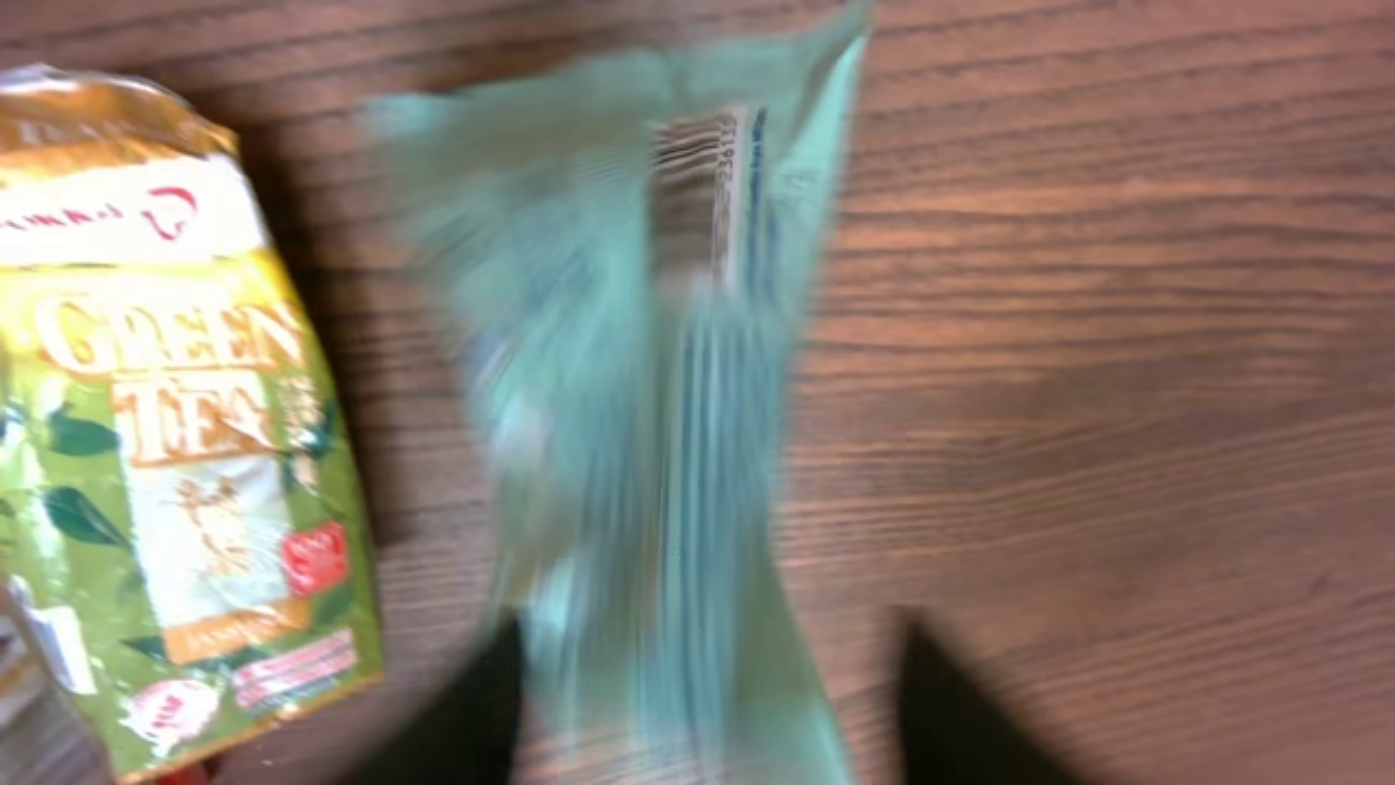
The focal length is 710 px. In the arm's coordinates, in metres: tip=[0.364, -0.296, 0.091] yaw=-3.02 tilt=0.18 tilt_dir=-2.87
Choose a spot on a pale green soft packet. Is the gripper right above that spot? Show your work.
Pale green soft packet: pixel (622, 352)
Where the gripper would land: (632, 369)
Error right in the image ~ -0.002 m
Error up in the image ~ 0.005 m
Image right, in the arm's axes = (cos(yaw), sin(yaw)) = (cos(-3.02), sin(-3.02)) = (-0.993, -0.121)
Image up, in the arm's axes = (-sin(yaw), cos(yaw)) = (0.121, -0.993)
Move = error right * image right + error up * image up = -0.002 * (-0.993, -0.121) + 0.005 * (0.121, -0.993) = (0.003, -0.005) m
Target = tip + move = (0.364, -0.296) + (0.003, -0.005) = (0.367, -0.301) m
Length of the move = sqrt(0.003**2 + (-0.005)**2) = 0.006 m
Lined up (within 0.02 m)? 0.006 < 0.02, so yes
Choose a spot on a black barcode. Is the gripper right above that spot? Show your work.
Black barcode: pixel (694, 175)
Where the gripper would land: (632, 369)
Error right in the image ~ 0.015 m
Error up in the image ~ 0.049 m
Image right, in the arm's axes = (cos(yaw), sin(yaw)) = (cos(-3.02), sin(-3.02)) = (-0.993, -0.121)
Image up, in the arm's axes = (-sin(yaw), cos(yaw)) = (0.121, -0.993)
Move = error right * image right + error up * image up = 0.015 * (-0.993, -0.121) + 0.049 * (0.121, -0.993) = (-0.009, -0.050) m
Target = tip + move = (0.364, -0.296) + (-0.009, -0.050) = (0.355, -0.346) m
Length of the move = sqrt((-0.009)**2 + (-0.050)**2) = 0.051 m
Lined up (within 0.02 m)? 0.051 >= 0.02, so no
